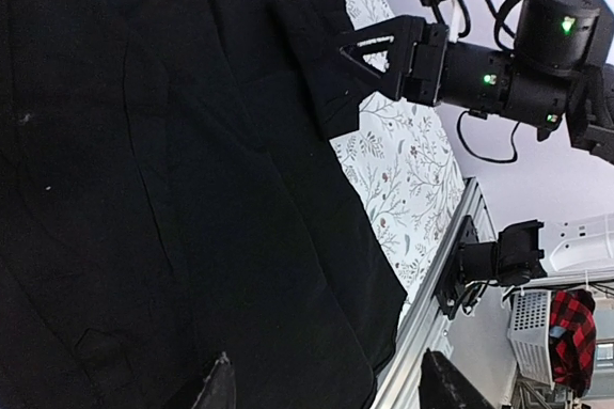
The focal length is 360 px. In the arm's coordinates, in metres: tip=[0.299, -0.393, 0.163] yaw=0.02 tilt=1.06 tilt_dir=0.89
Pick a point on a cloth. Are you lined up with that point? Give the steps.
Cloth: at (178, 221)
Spot straight below the gripper: (138, 317)
Error right in the picture: about 0.023 m
Error up in the picture: about 0.064 m
Picture right, in the arm's axes = (cos(yaw), sin(yaw)) = (cos(0.02), sin(0.02)) = (1.000, 0.020)
Picture up, in the arm's axes = (-sin(yaw), cos(yaw)) = (-0.020, 1.000)
Move = error right * picture right + error up * picture up = 0.023 * (1.000, 0.020) + 0.064 * (-0.020, 1.000) = (0.022, 0.064) m
New position = tip + move = (0.299, -0.393) + (0.022, 0.064) = (0.321, -0.329) m
Length of the move = sqrt(0.022^2 + 0.064^2) = 0.068 m
Lined up (within 0.02 m)? 0.068 >= 0.02, so no
